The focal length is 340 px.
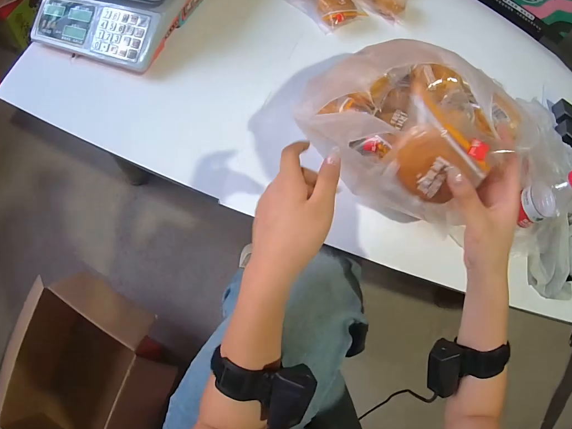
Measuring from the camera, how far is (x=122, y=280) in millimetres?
834

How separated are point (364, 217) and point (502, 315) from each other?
26.6 cm

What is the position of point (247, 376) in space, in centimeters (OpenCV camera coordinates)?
(-3.6, 14.6, 28.1)

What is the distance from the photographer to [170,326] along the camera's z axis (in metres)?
0.812

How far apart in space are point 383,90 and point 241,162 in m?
0.233

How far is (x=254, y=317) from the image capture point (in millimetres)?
284

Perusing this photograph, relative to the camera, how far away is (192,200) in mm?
952

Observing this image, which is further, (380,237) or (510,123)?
(380,237)

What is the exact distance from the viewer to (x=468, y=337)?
0.997 feet

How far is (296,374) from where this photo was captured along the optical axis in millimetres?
279

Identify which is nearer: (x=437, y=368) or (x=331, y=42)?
(x=437, y=368)

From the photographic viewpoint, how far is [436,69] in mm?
408

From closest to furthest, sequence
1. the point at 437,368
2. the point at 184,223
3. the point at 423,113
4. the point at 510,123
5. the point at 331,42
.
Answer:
the point at 423,113 → the point at 437,368 → the point at 510,123 → the point at 331,42 → the point at 184,223

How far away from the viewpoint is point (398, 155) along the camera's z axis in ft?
0.974

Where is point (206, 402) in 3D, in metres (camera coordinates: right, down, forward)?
(-0.081, 0.186, 0.294)

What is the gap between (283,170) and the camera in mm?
311

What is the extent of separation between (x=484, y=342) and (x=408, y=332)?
1.873 ft

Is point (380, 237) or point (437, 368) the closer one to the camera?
point (437, 368)

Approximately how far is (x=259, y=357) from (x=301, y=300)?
0.084 meters

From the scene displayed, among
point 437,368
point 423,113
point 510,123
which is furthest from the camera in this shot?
point 510,123

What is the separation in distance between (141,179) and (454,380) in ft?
3.018

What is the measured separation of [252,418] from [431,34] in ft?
2.634

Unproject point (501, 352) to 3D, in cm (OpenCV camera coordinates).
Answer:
(22.5, 15.6, 29.1)
